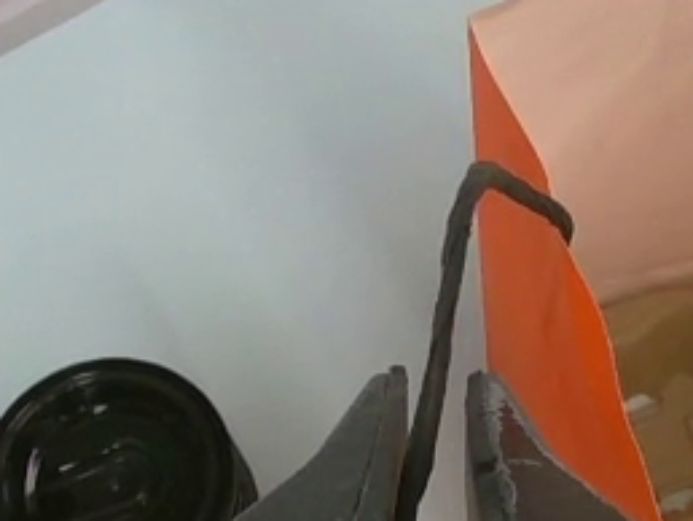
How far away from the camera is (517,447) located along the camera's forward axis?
0.11 meters

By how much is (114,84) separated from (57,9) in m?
0.07

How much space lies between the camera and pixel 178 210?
52.8 cm

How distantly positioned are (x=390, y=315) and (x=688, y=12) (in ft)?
0.82

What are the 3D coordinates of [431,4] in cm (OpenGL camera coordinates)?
(4.6, 13.6, -55.8)

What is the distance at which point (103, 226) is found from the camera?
531 millimetres

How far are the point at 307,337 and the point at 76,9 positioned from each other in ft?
0.79

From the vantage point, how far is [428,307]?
486mm

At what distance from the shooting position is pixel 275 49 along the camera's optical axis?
559 mm

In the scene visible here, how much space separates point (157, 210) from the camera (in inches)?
20.85

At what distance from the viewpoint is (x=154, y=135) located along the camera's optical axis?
54.8 centimetres

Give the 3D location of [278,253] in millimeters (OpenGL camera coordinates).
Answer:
(-32, 3, -510)

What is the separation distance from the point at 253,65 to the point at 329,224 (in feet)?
0.34

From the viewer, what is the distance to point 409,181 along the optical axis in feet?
1.69

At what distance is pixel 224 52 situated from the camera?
0.56 meters

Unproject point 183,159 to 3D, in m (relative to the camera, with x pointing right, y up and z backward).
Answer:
(-0.081, 0.051, -0.539)

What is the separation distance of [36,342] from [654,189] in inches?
12.07

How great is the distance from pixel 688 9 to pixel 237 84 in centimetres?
32.5
